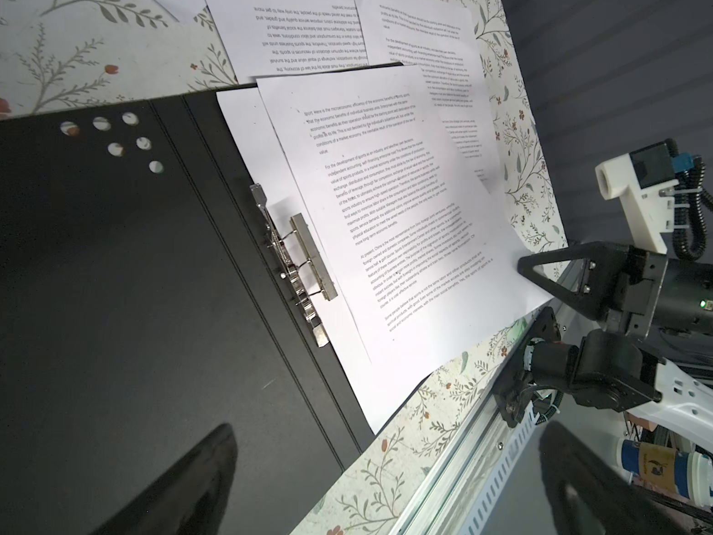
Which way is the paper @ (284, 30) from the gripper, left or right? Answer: Left.
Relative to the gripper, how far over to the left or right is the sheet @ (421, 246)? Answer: Right by 1.7 inches.
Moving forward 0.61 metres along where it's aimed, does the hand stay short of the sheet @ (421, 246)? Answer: No.
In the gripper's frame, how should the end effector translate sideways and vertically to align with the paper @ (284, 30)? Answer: Left by 3.3 inches, up by 5.4 inches.
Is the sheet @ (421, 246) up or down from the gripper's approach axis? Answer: Down.
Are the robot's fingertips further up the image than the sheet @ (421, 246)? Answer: No.
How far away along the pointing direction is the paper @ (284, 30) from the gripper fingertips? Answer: Roughly 10.2 inches.
